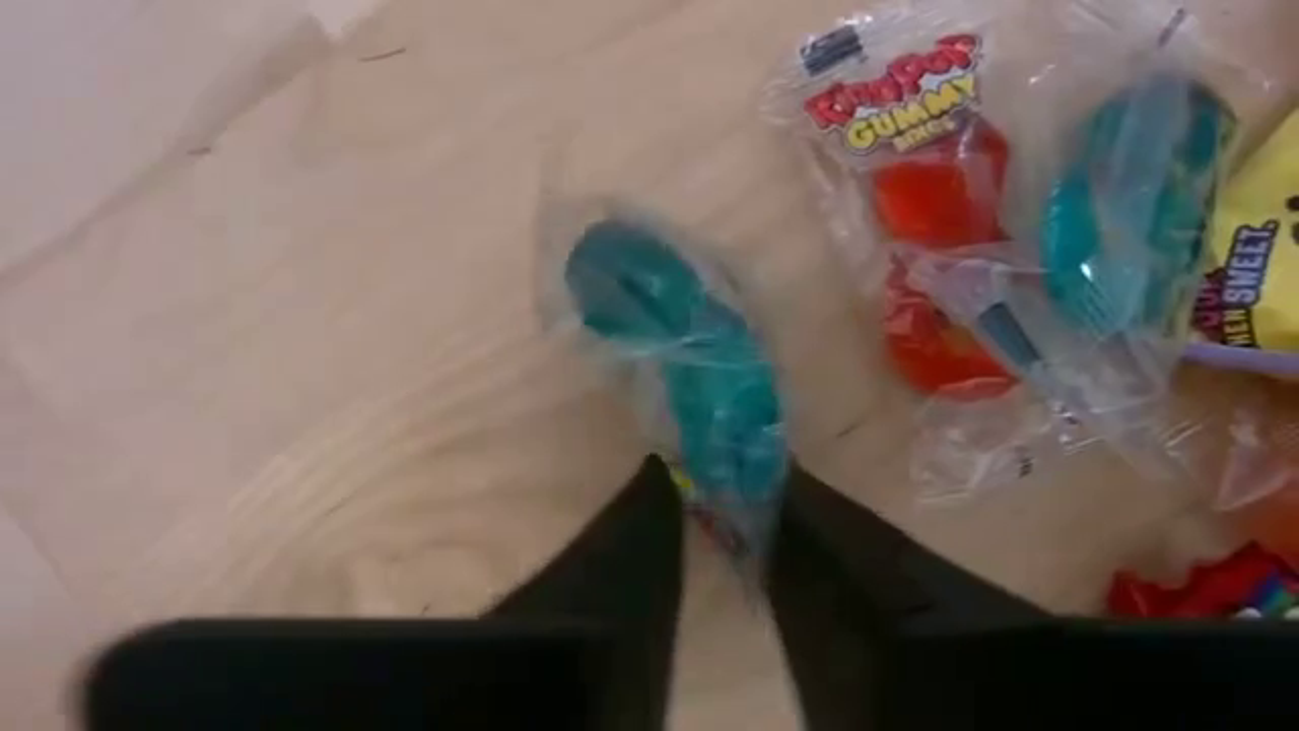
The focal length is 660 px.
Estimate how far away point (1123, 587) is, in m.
0.095
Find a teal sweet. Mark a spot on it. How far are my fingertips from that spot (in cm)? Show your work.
Where the fingertips would meet: pixel (716, 487), depth ≈ 11.0 cm
Teal sweet: pixel (1129, 202), depth ≈ 8.7 cm
Ahead = object depth - fingertip depth = 8.7 - 11.0 = -2.3 cm
Right of the fingertips ≈ 5.4 cm
Down from the fingertips ≈ -4.2 cm
Straight-line distance = √(ahead² + right² + down²) = √((-2.3)² + 5.4² + (-4.2)²) = 7.2 cm
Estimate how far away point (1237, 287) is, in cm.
8.8
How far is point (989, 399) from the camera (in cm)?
9.3
